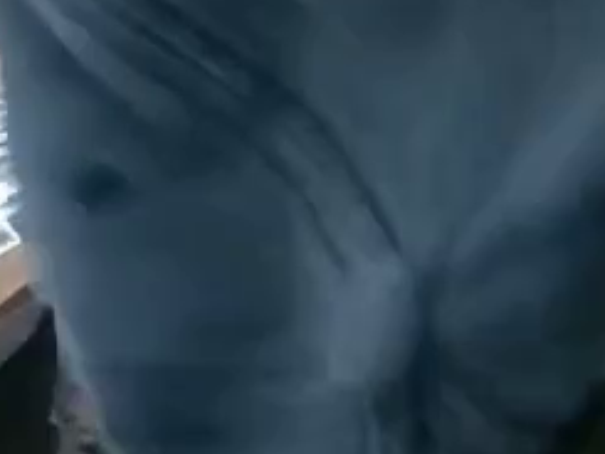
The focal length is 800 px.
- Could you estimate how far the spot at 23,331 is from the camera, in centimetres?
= 9.1
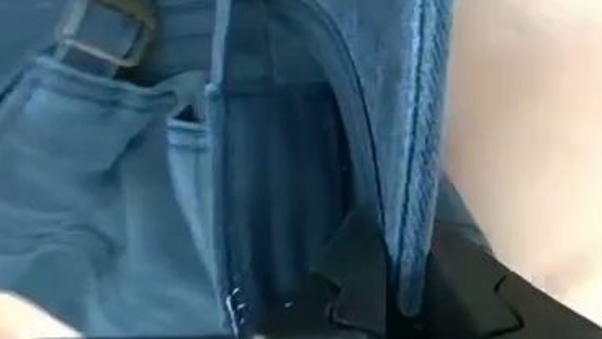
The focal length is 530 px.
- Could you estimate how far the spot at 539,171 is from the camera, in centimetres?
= 14.9
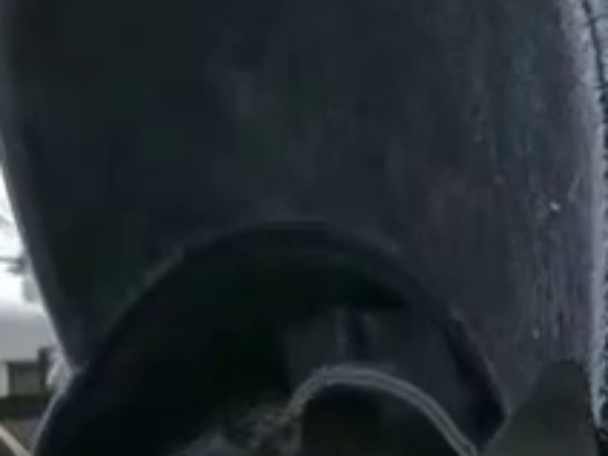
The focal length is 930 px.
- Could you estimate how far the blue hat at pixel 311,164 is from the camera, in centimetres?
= 18.4
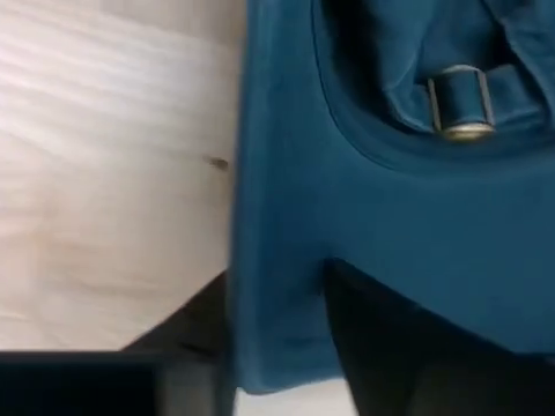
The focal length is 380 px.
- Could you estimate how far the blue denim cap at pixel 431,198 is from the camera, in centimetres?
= 13.0
